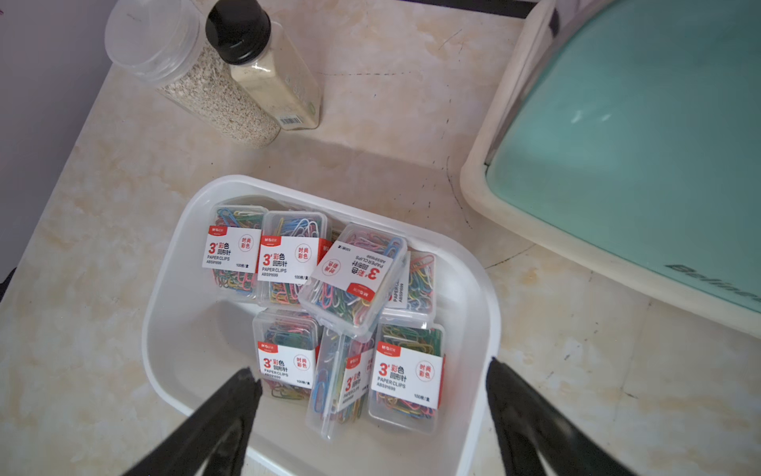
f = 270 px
Closer to the jaws, the storage box at pixel x=165, y=312 or is it the paper clips at pixel x=355, y=280?
Answer: paper clips
